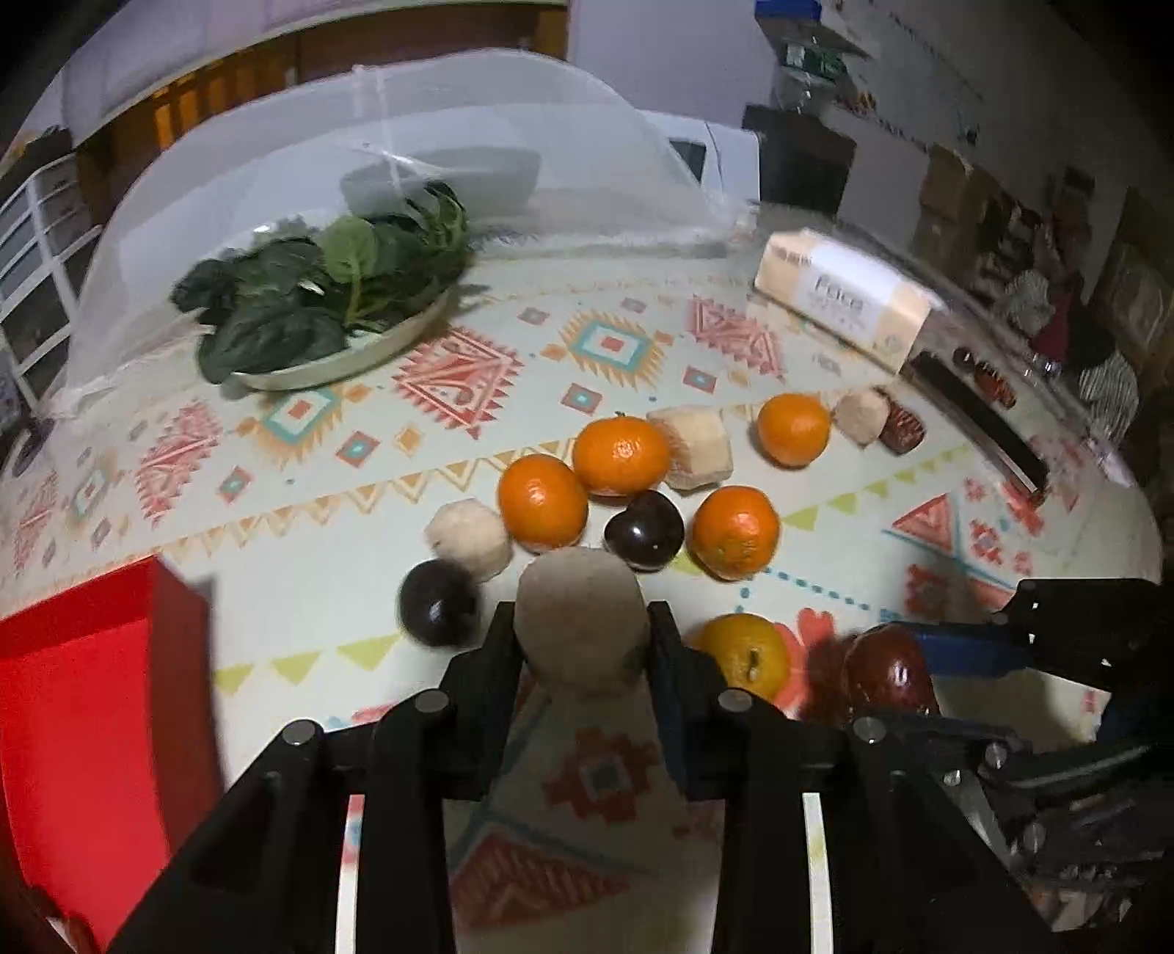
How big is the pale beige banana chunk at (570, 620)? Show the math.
True size ≈ 3.1 cm
Opposite edges: (513, 620), (648, 620)
Size in pixels = 648 - 513 = 135 px
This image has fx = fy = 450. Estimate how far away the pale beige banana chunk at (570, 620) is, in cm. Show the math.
Depth = focal length × true size / size in pixels = 450 × 3.1 / 135 = 10.3 cm
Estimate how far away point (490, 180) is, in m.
0.280
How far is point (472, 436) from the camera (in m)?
0.204
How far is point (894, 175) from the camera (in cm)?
137.3
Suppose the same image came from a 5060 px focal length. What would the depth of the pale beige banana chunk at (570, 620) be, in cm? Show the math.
Depth = focal length × true size / size in pixels = 5060 × 3.1 / 135 = 116.2 cm
